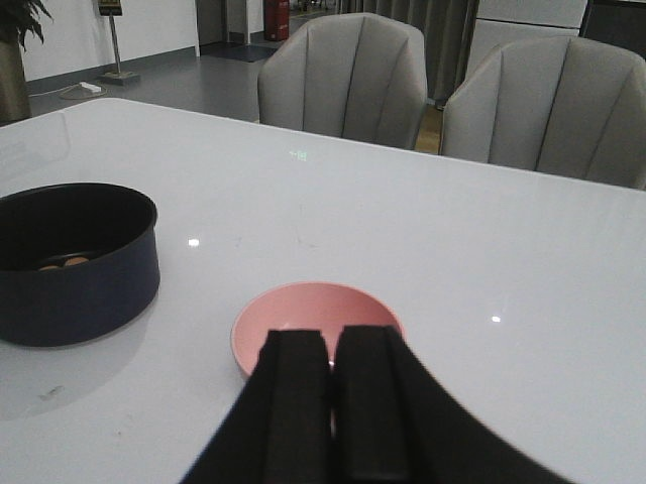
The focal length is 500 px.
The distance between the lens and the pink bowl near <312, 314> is 43.4 cm.
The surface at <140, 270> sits 45.5 cm from the camera.
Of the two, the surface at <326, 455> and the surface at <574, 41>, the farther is the surface at <574, 41>.
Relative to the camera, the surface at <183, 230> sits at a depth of 62.6 cm.
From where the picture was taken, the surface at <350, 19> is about 134.8 cm away.
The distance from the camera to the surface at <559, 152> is 118.3 cm.
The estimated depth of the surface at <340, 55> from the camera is 135.7 cm.
